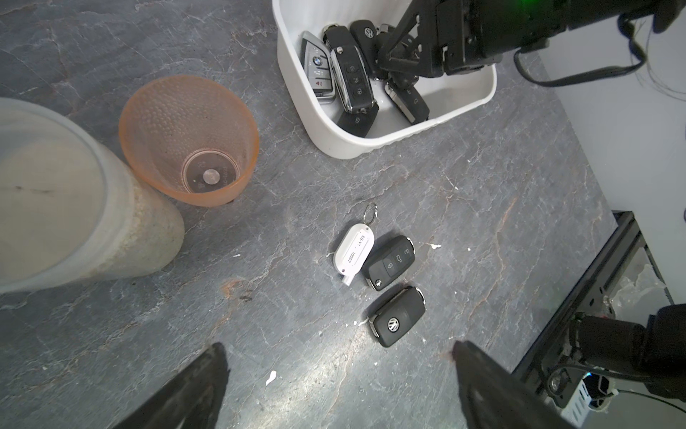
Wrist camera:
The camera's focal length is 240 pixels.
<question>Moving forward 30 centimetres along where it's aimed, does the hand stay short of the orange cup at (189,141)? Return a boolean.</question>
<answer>False</answer>
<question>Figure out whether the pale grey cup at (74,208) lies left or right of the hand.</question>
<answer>left</answer>
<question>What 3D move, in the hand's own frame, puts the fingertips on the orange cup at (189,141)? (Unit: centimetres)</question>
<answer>12.5 to the left / 5.1 up / 14.3 forward</answer>
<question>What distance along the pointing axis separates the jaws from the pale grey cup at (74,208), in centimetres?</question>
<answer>1.8</answer>
